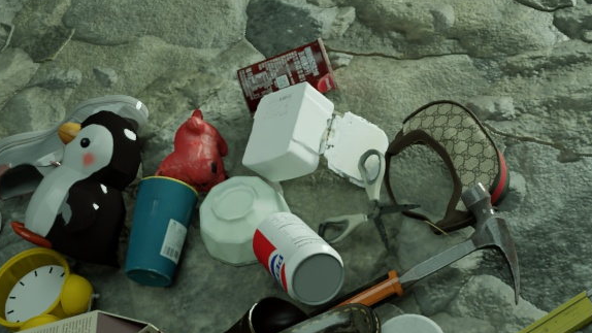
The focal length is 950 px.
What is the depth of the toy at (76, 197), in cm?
117.4
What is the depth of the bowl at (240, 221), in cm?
116.2
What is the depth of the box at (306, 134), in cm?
118.6
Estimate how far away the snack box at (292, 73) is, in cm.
124.8
